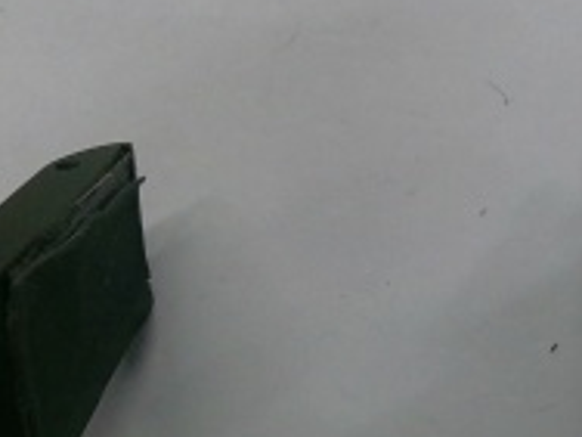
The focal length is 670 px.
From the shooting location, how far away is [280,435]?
0.097 meters

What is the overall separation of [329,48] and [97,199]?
0.060m

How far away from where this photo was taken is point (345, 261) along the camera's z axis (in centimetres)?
10.7

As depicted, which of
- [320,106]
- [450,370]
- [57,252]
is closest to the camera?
[57,252]

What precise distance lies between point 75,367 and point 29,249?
0.051 feet

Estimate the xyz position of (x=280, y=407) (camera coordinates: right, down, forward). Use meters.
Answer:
(-0.001, 0.027, 0.099)

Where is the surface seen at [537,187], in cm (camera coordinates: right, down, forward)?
(4.1, -0.5, 10.9)

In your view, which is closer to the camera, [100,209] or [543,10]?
[100,209]

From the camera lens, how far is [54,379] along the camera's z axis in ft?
0.239

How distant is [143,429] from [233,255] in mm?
29

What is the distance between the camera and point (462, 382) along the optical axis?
98 millimetres

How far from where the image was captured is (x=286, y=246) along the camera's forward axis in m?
0.109

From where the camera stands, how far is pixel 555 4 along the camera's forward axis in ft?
0.408

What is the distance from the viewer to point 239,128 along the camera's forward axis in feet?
0.389

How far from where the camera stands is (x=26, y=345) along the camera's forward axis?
0.221 ft

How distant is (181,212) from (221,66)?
3.0 centimetres

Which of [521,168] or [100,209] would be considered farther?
[521,168]

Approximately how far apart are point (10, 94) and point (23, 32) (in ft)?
0.046

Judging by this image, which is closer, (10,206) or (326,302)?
(10,206)

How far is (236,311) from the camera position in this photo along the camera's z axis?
0.345ft

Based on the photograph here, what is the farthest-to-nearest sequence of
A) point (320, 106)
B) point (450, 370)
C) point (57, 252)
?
point (320, 106) > point (450, 370) > point (57, 252)

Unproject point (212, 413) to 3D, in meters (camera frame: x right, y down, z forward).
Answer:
(-0.011, 0.028, 0.099)
